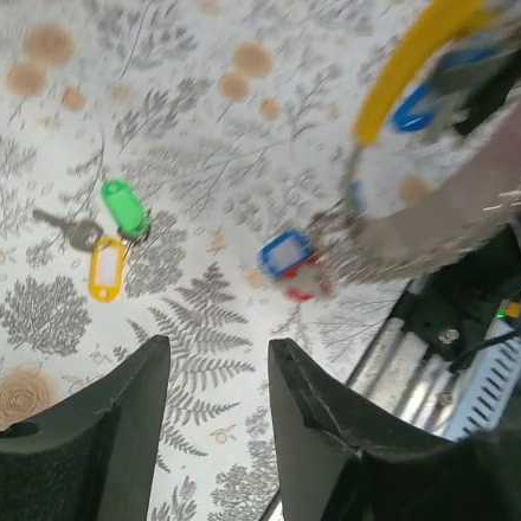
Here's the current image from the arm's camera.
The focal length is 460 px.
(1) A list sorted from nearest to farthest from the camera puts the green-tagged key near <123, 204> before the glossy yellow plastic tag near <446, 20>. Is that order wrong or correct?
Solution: wrong
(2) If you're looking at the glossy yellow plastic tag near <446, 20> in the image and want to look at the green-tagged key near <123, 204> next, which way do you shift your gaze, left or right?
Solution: left
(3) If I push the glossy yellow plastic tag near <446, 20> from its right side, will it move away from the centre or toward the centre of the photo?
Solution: toward the centre
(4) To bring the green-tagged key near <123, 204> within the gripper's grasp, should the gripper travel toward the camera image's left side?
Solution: yes
